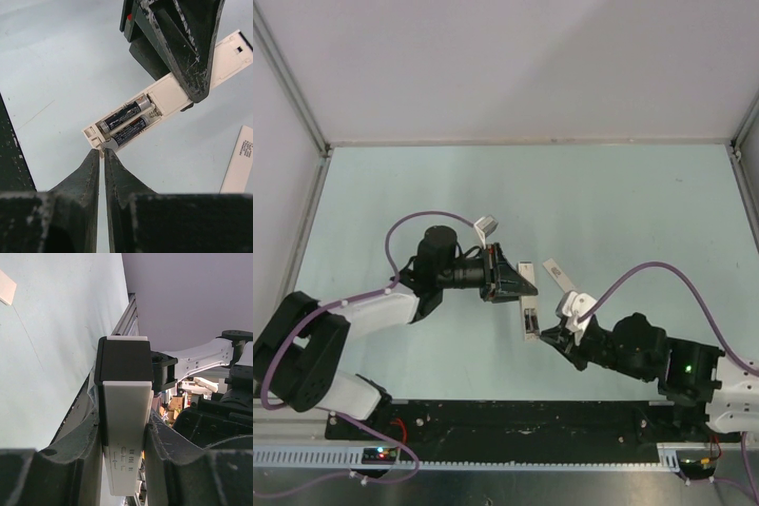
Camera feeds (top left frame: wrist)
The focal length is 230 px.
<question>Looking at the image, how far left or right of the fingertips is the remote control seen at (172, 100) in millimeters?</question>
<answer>53 mm right</answer>
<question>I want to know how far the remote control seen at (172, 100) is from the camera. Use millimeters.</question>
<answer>171 mm</answer>
